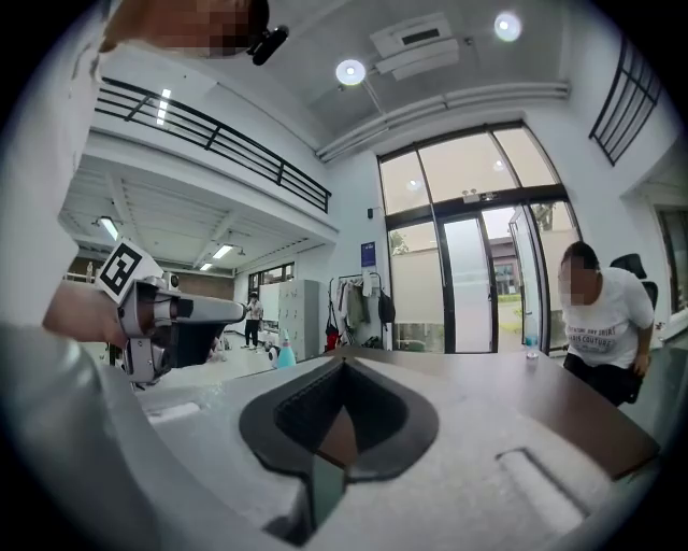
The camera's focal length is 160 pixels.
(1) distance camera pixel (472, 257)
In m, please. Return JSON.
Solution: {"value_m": 2.249}
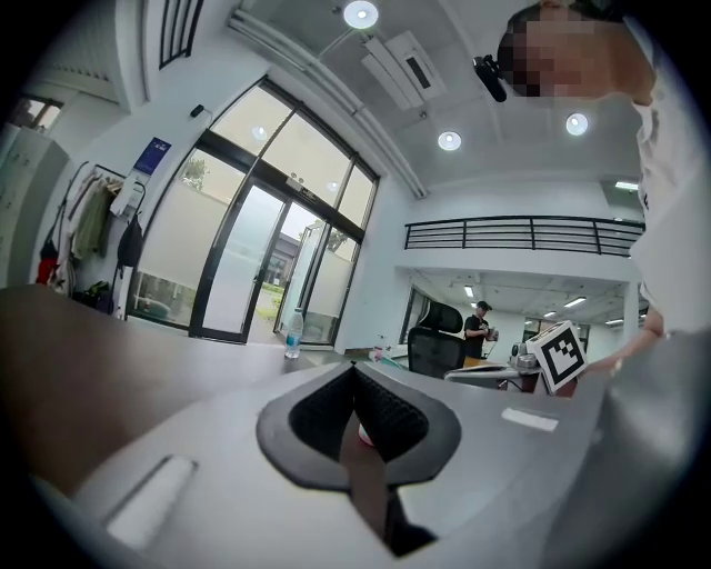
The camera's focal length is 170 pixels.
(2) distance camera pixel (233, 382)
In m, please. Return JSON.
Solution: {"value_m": 0.339}
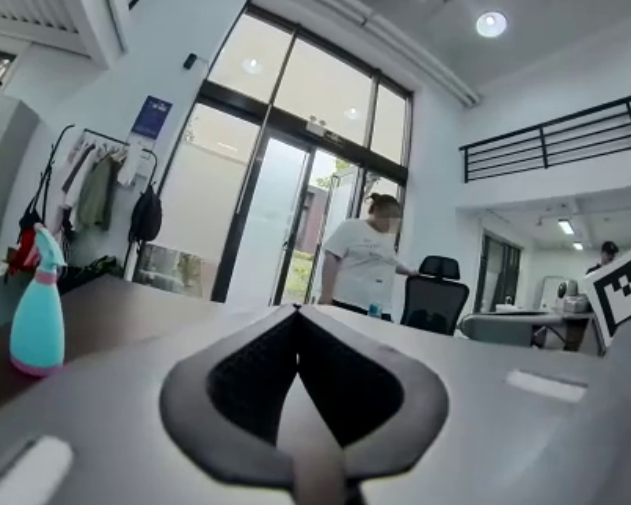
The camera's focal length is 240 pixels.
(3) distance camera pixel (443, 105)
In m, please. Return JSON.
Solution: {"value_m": 3.899}
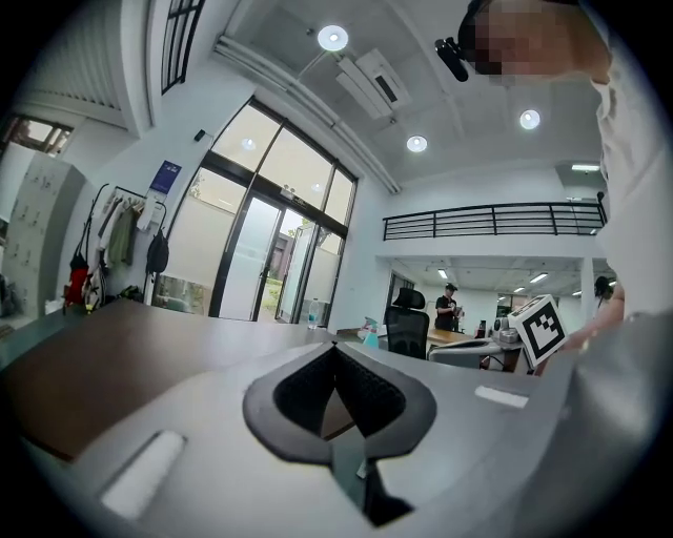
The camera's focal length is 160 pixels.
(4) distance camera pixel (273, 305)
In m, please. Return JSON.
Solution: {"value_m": 3.374}
